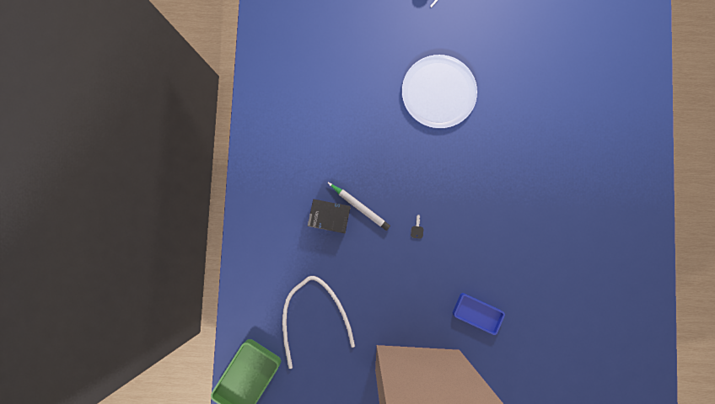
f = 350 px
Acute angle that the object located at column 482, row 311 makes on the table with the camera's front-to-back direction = 67°
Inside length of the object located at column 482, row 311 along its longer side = 0.081 m
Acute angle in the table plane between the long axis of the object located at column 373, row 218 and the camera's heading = 54°
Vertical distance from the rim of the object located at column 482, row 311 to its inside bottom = 0.010 m
